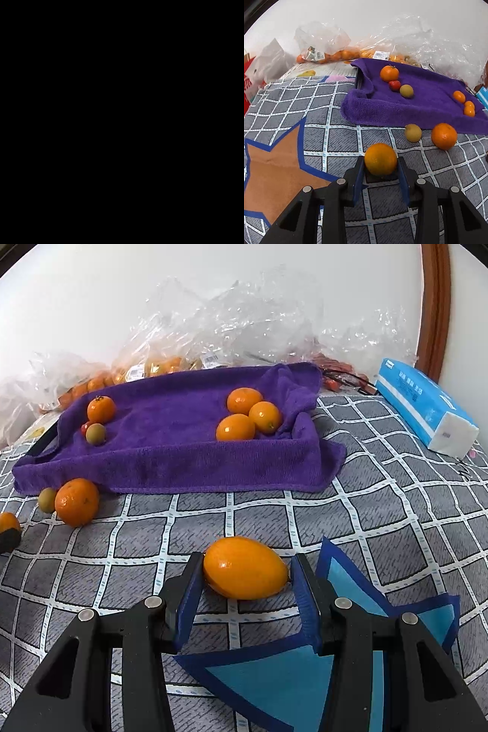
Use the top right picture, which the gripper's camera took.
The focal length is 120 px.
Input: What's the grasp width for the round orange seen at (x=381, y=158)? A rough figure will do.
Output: 3 cm
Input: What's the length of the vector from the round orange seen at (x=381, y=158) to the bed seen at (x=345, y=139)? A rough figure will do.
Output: 5 cm
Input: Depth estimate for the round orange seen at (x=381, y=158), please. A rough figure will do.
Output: 10 cm
